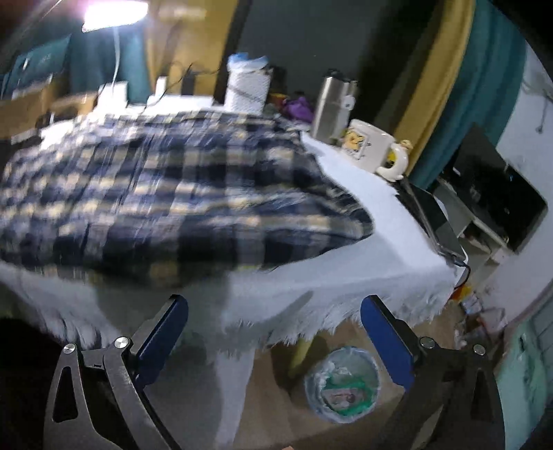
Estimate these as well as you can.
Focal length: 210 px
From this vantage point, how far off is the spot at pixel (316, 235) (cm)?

15.1 cm.

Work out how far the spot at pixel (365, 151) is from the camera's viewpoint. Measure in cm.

35.8 cm.

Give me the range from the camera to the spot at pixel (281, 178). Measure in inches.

8.0 in.

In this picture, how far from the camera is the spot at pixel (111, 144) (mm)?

191 mm.

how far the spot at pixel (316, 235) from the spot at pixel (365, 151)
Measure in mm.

299 mm.

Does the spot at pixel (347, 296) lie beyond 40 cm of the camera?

No.

